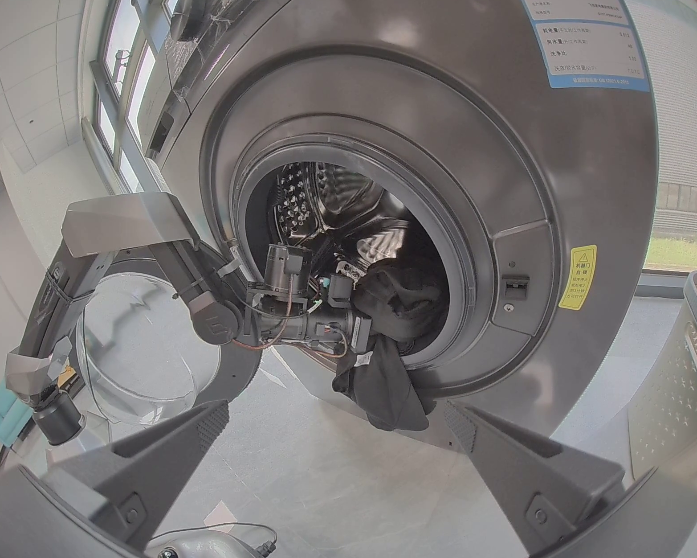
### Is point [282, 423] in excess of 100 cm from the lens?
no

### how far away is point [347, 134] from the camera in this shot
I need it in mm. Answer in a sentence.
The camera sees point [347, 134] at a depth of 158 mm.

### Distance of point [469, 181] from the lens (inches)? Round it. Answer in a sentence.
From where the picture was taken, point [469, 181] is about 5 in away.

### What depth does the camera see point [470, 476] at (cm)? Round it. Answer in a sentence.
In camera coordinates, point [470, 476] has a depth of 36 cm.

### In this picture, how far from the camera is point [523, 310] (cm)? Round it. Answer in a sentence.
In camera coordinates, point [523, 310] has a depth of 17 cm.

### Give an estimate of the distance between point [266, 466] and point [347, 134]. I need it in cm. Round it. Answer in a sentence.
Going straight from point [266, 466] to point [347, 134] covers 75 cm.

